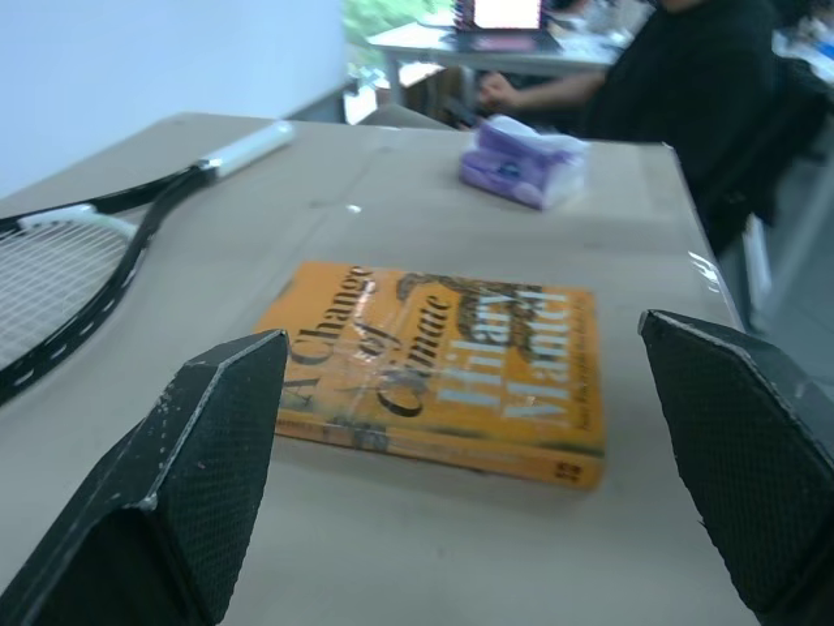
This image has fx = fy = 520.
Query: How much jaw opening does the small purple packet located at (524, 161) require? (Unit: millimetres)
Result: 73
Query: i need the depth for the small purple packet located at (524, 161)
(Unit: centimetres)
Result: 52.8
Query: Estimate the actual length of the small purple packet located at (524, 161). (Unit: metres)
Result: 0.132
